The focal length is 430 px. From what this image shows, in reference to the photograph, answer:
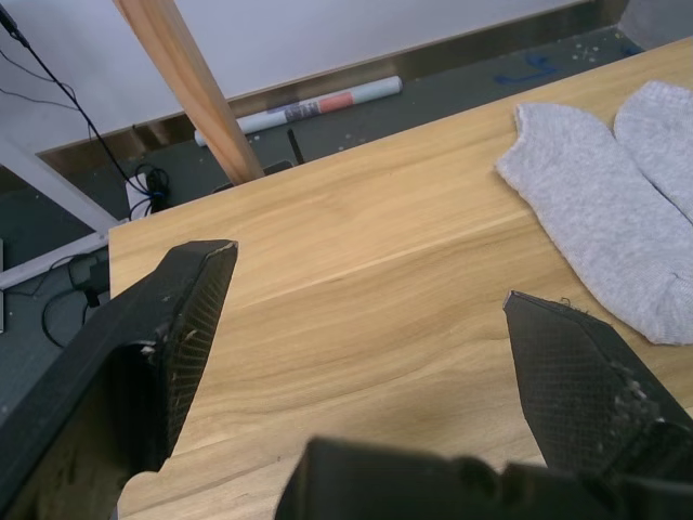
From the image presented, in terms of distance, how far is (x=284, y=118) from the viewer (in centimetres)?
114.6

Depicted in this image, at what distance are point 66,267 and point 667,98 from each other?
52.71 inches

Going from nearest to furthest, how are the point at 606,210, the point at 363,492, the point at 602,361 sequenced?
the point at 363,492 → the point at 602,361 → the point at 606,210

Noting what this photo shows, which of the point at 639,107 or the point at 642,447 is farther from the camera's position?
the point at 639,107

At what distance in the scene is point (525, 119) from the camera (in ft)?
0.94

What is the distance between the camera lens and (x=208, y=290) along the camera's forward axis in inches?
3.06

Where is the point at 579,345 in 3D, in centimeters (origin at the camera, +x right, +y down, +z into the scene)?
(4.2, 1.6, 7.6)

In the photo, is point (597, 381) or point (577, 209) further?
point (577, 209)

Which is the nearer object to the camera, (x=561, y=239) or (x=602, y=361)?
(x=602, y=361)

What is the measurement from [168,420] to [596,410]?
0.07 m

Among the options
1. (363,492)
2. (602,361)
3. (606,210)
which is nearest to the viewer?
(363,492)

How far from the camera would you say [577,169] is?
0.26m

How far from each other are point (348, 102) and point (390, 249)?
944 millimetres

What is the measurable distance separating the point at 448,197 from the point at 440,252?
0.04 m

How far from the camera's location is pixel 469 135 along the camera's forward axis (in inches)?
12.18

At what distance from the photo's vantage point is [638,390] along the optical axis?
2.54 inches

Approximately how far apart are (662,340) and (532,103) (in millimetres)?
168

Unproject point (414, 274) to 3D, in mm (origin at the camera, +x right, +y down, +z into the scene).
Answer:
(43, 10, 271)

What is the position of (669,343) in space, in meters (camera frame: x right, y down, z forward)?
(0.167, 0.044, 0.217)

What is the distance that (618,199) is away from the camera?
9.81 inches

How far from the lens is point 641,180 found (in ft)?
0.82

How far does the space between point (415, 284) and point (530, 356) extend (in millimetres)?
174

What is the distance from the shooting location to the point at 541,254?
0.26m
